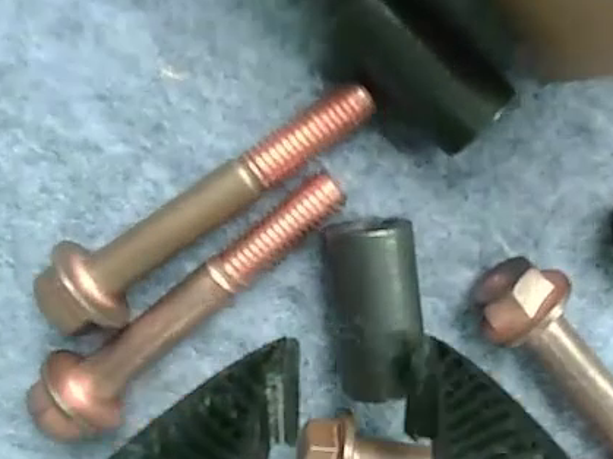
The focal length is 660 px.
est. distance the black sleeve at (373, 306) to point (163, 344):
4.3 cm
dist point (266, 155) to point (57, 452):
8.1 cm
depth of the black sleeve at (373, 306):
12.4 cm
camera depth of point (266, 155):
12.7 cm
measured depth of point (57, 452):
14.9 cm
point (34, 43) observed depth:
13.6 cm
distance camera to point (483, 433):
9.6 cm
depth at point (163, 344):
13.4 cm
